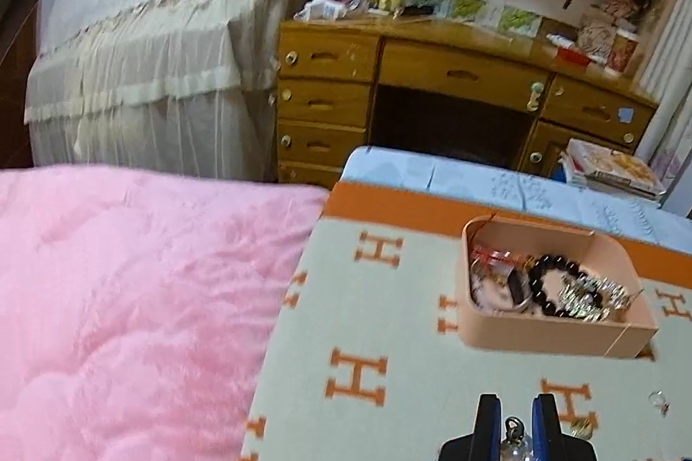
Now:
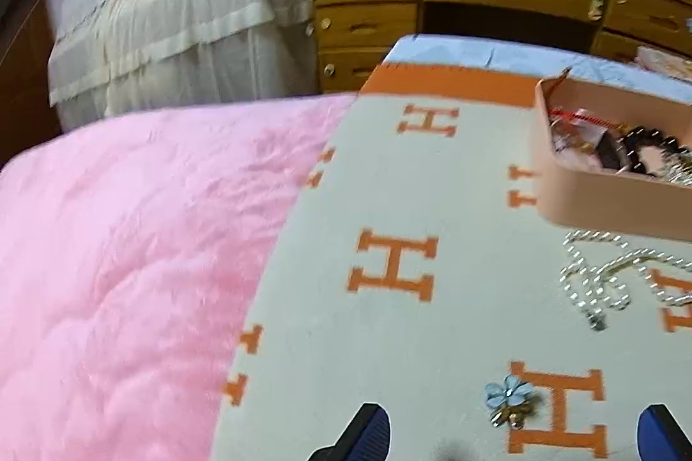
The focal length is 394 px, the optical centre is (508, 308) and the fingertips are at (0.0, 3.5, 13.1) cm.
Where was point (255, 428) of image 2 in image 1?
out of view
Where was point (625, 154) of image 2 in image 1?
[529, 286]
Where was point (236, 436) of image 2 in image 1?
out of view
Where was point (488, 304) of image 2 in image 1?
[423, 409]
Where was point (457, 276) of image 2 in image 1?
[401, 389]
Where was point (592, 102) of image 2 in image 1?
[507, 239]
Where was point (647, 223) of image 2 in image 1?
[541, 345]
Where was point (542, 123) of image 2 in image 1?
[464, 271]
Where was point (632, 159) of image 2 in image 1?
[535, 288]
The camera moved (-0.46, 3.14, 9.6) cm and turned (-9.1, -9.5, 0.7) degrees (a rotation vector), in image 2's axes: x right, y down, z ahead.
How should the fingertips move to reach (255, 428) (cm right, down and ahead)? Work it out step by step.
In image 1: out of view, so can't triangulate
Estimated depth ≈ 14.9 cm
Right of the camera ≈ -11.7 cm
Down from the camera ≈ 5.5 cm
Offset = (right, down, depth) - fingertips = (-11.7, 5.5, 14.9) - (0.0, 3.5, 13.1) = (-11.7, 2.0, 1.8) cm
Between the fingers? no
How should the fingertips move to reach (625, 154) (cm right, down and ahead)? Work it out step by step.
In image 1: (529, 286)
Lens distortion: too large to triangulate
Estimated depth ≈ 25.2 cm
Right of the camera ≈ 8.2 cm
Down from the camera ≈ -10.8 cm
Offset = (right, down, depth) - fingertips = (8.2, -10.8, 25.2) - (0.0, 3.5, 13.1) = (8.2, -14.3, 12.1) cm
Between the fingers? no
